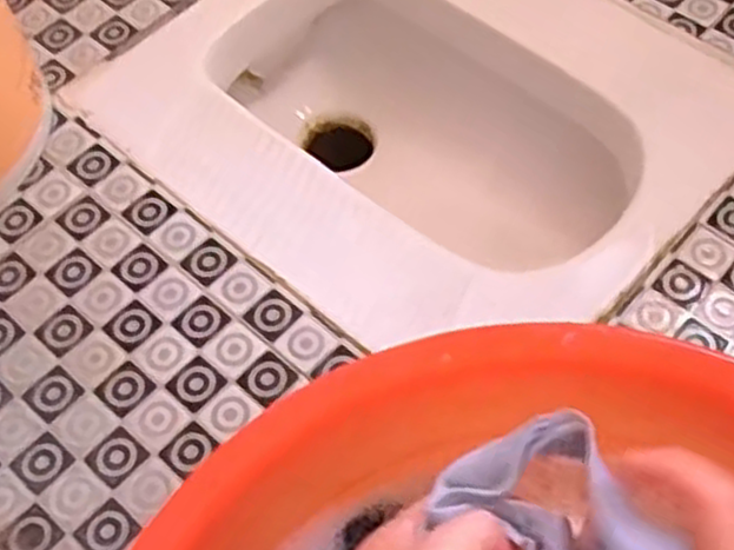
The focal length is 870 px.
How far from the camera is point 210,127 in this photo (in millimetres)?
755

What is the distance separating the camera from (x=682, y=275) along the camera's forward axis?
0.647 m

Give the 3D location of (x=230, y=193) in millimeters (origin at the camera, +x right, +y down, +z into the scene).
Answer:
(-112, -67, 727)

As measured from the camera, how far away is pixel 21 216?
0.732m

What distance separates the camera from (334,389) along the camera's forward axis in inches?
18.54

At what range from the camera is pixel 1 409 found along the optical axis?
65.0cm

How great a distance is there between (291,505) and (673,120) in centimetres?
45.1

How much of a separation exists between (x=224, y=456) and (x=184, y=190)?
32.9 centimetres

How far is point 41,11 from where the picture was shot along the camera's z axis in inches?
32.88

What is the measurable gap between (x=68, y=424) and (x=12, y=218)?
0.194m

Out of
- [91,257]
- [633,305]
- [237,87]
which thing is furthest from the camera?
[237,87]

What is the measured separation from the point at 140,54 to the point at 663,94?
0.466 m

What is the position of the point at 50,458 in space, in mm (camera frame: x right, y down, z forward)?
(-222, 130, 626)

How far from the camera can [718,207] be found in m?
0.668

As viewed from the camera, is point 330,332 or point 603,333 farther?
point 330,332

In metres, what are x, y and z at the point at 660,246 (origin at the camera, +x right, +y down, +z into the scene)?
(0.230, -0.022, 0.662)

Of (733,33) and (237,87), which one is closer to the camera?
(733,33)

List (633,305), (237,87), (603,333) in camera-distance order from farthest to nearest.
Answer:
1. (237,87)
2. (633,305)
3. (603,333)

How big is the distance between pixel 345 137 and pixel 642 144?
359 millimetres

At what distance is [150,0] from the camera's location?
0.838 metres

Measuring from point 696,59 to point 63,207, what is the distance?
550 mm

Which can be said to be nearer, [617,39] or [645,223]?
[645,223]

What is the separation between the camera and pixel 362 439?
48.9 cm
